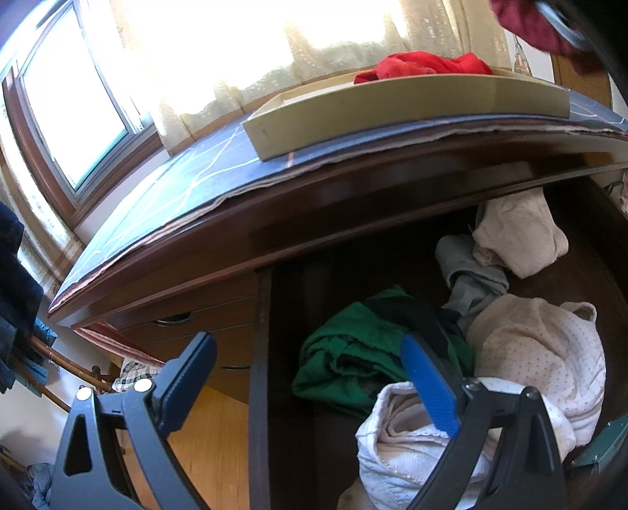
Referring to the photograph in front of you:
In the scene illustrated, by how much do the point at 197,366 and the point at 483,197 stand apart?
0.662 feet

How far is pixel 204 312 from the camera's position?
0.258 metres

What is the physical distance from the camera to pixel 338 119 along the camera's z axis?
0.128 m

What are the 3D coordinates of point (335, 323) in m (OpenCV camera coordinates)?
(0.017, 0.036, 0.150)

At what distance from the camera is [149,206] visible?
214mm

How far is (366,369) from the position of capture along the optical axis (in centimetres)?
13.8

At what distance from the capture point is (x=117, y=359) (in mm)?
1020

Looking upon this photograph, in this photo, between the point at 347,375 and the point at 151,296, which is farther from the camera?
the point at 151,296

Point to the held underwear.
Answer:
[526, 19]

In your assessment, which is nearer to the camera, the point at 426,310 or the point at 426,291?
the point at 426,310

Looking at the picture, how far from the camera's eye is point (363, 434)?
92mm

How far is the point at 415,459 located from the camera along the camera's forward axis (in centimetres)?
7.4

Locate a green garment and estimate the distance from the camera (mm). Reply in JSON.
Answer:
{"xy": [345, 353], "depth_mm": 137}

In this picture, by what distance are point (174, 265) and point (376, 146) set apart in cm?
16.0

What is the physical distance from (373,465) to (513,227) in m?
0.234

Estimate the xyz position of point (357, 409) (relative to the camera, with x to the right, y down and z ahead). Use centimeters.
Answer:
(3.6, 10.4, 15.2)

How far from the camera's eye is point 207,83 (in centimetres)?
46.1

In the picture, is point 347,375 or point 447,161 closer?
point 447,161

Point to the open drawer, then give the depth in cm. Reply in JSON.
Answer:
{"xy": [257, 353], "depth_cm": 14.1}

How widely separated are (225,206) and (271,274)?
71 millimetres
